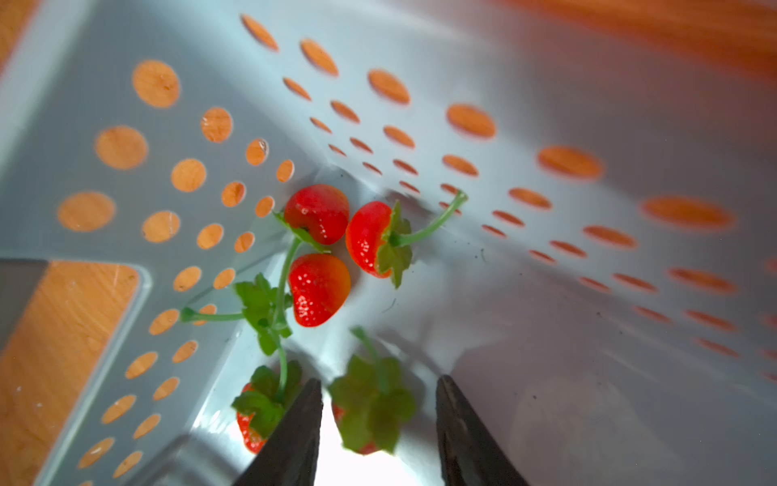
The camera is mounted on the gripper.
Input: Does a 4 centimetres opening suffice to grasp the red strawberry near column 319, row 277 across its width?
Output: Yes.
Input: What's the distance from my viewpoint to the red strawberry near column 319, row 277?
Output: Roughly 10 centimetres from the viewpoint.
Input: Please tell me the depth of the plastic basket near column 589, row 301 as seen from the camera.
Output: 9 centimetres from the camera.
